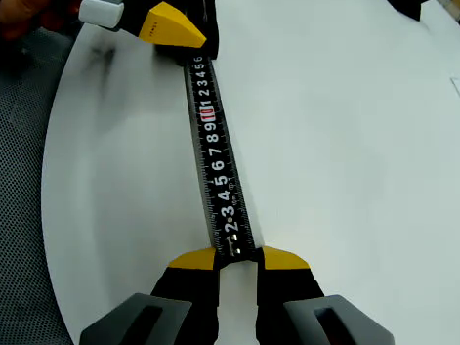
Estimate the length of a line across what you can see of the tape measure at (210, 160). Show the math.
Actual span ≈ 2.2 cm
Endpoints: (197, 164), (232, 156)
Span in the image = √((232 - 197)² + (164 - 156)²) = 36 px
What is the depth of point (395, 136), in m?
0.15
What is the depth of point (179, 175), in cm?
14.5
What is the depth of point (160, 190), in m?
0.14
